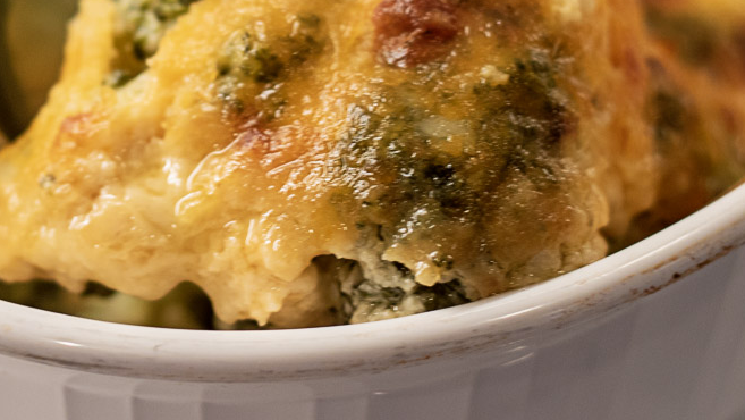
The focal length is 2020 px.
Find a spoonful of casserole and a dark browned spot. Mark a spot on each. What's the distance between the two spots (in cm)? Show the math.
Spoonful of casserole: pixel (353, 87), depth ≈ 27.6 cm
Dark browned spot: pixel (415, 26), depth ≈ 27.8 cm
Offset in the image plane ≈ 1.2 cm
Depth offset = 27.8 - 27.6 = 0.2 cm
Distance = √(offset in the image plane² + depth offset²) = √(1.2² + 0.2²) = 1.2 cm
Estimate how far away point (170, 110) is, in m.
0.282
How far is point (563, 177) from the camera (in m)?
0.270
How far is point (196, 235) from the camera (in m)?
0.274
